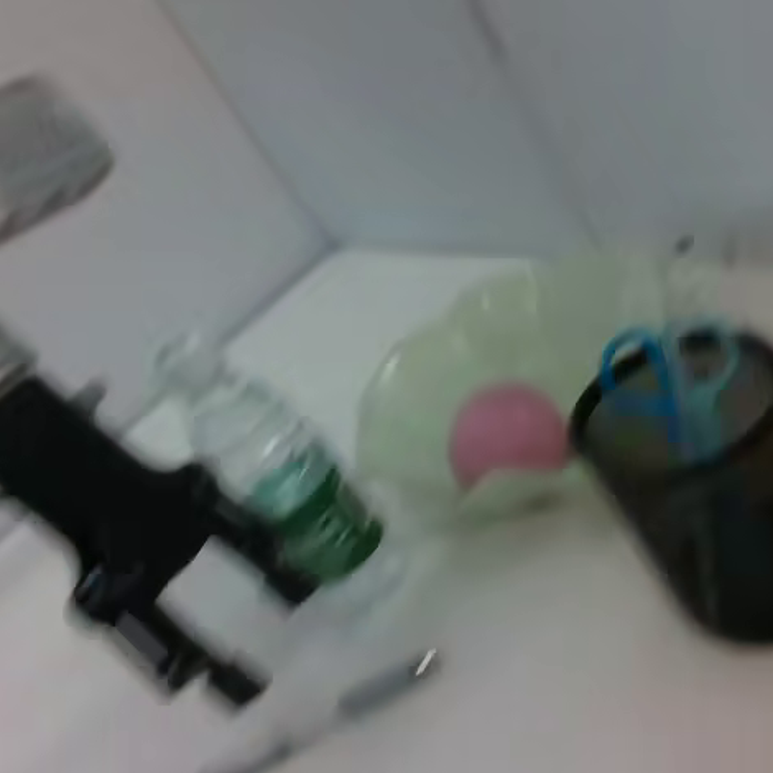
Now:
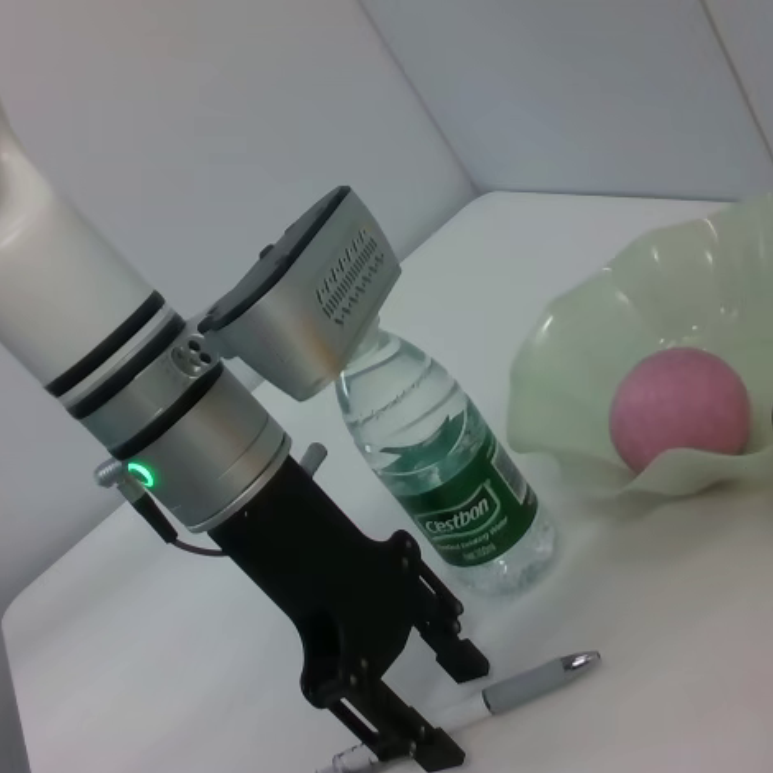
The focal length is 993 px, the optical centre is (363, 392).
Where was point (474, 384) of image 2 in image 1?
[330, 422]
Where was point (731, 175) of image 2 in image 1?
[552, 232]
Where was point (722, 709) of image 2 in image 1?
[542, 695]
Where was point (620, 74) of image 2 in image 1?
[454, 141]
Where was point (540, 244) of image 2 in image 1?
[388, 294]
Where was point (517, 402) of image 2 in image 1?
[364, 433]
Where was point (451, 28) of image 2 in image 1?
[302, 96]
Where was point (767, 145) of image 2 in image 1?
[580, 206]
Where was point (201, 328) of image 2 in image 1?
moved
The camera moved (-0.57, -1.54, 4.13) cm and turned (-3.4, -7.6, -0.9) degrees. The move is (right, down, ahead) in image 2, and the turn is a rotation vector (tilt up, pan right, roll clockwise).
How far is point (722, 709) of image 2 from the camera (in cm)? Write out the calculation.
In image 1: (542, 695)
Lens distortion: small
Without the rotation = (542, 695) rotated by (3.4, 7.6, 0.9) degrees = (674, 644)
Disparity in y = 644 - 709 = -65 px
Pixels from centre = 644 - 392 = 252 px
Depth = (focal length · move down - pixels from centre · move ahead) / disparity = (993 · (-1.54) - 252 · 4.13) / (-65) = (-1529.22 - 1040.76) / (-65) = -2569.98 / (-65) = 39.5 cm
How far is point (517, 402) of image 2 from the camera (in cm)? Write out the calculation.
In image 1: (364, 433)
Lens distortion: small
Without the rotation = (364, 433) rotated by (3.4, 7.6, 0.9) degrees = (496, 375)
Disparity in y = 375 - 402 = -27 px
Pixels from centre = 375 - 392 = -17 px
Depth = (focal length · move down - pixels from centre · move ahead) / disparity = (993 · (-1.54) - (-17) · 4.13) / (-27) = (-1529.22 - (-70.21)) / (-27) = -1459.01 / (-27) = 54.0 cm
